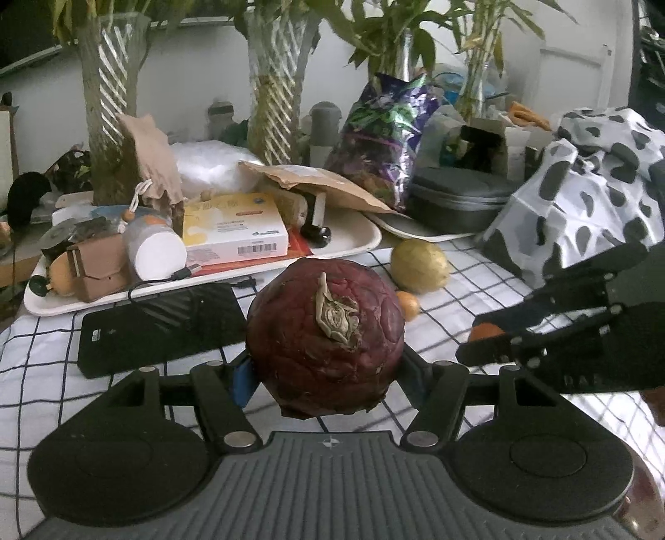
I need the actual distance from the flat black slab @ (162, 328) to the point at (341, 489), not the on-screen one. 22 cm
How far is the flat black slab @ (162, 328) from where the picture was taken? 22 cm
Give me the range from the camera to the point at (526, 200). 36 cm
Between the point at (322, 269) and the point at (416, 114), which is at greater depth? the point at (416, 114)
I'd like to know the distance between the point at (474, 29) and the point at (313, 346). 75 cm
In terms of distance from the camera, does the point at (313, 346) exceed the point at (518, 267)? no
